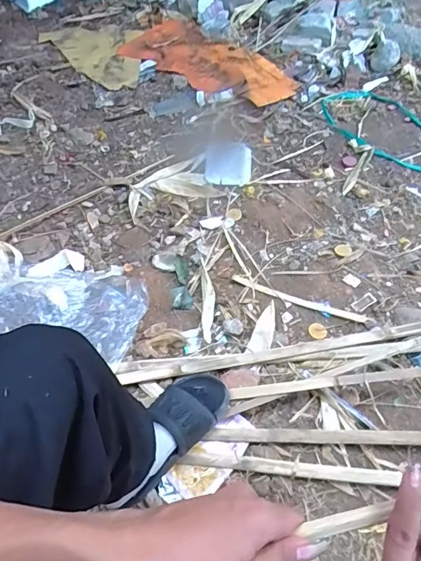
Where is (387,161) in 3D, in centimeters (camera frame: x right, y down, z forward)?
(47.3, -31.9, 116.9)

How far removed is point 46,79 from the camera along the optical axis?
1.495 m

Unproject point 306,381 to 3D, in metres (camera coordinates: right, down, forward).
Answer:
(0.176, 0.185, 0.805)

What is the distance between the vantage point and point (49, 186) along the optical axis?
122.6cm

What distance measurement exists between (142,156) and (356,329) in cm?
76.5

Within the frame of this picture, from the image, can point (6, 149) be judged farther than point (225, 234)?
Yes

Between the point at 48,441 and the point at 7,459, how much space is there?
0.101ft

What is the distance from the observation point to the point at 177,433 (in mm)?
731

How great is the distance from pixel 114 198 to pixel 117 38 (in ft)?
2.438

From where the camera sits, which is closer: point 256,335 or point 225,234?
point 256,335

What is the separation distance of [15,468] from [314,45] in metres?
1.513

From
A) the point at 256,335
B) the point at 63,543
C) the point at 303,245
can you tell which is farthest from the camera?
the point at 303,245

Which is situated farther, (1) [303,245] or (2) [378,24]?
(2) [378,24]

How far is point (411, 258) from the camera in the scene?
1.005 metres

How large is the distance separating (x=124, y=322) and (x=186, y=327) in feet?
0.440

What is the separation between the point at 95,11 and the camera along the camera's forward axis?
65.07 inches

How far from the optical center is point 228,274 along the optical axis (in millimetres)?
1010

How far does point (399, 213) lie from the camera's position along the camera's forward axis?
107.3 centimetres

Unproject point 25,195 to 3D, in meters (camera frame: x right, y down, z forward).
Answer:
(-0.509, -0.235, 1.206)

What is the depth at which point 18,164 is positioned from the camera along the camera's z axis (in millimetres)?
1279

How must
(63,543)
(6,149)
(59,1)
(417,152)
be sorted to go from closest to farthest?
(63,543), (417,152), (6,149), (59,1)

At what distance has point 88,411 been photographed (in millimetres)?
371

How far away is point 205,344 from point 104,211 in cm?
48.1
